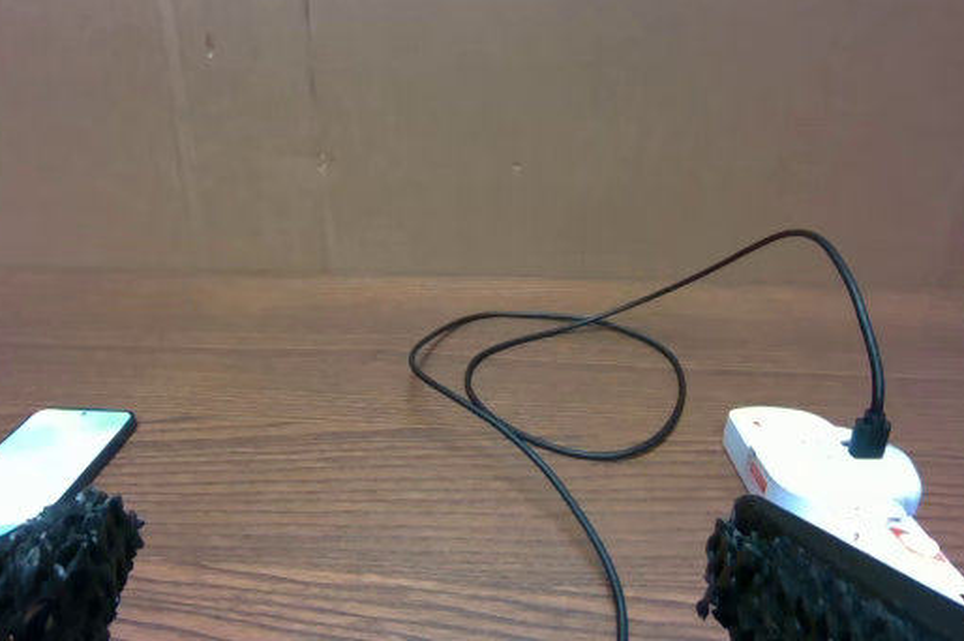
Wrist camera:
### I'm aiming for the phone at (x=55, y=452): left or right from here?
left

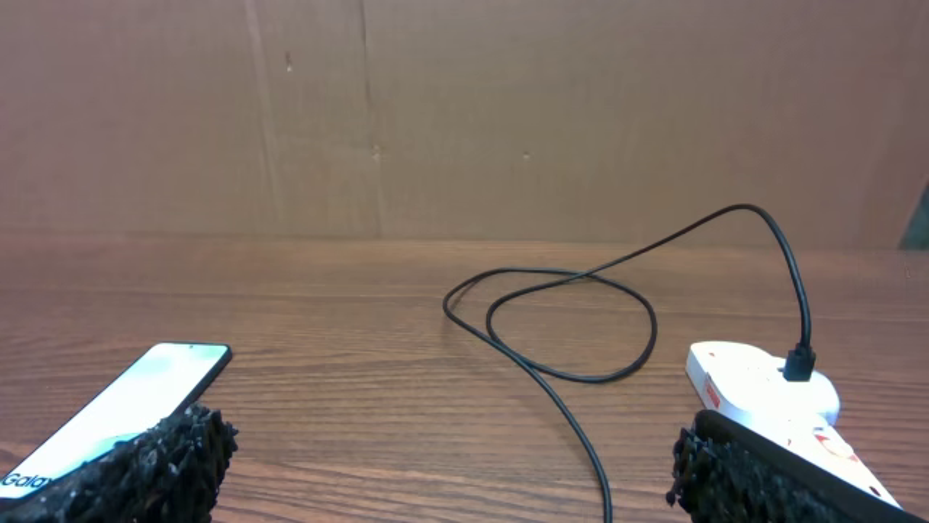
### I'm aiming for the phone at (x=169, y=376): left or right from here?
left

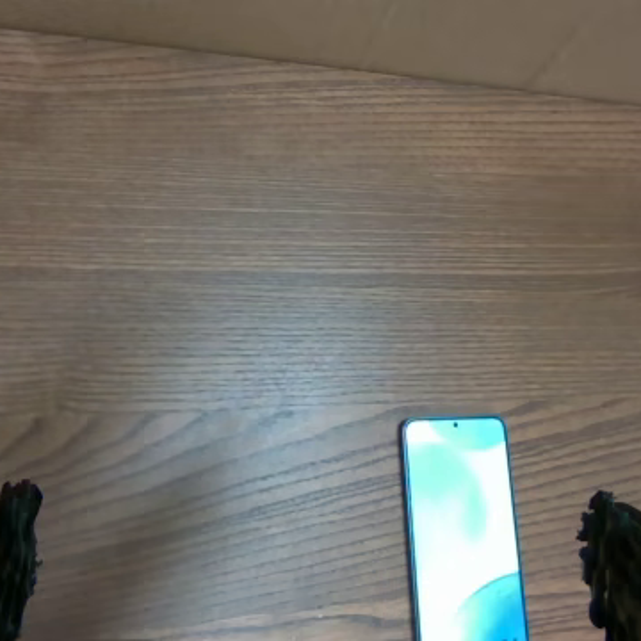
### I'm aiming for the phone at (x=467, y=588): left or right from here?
right

